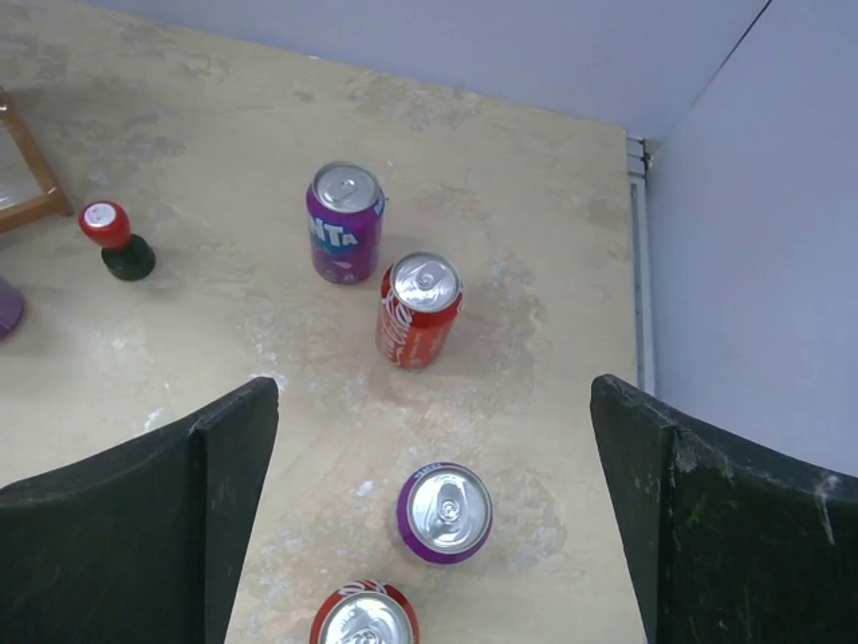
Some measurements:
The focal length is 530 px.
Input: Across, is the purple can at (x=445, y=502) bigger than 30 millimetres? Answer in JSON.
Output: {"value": true}
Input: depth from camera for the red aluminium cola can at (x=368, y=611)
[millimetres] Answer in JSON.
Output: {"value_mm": 305}
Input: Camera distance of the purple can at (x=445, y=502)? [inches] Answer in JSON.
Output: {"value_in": 13.3}
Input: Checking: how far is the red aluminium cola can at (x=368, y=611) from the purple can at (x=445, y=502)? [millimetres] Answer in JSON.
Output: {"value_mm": 78}
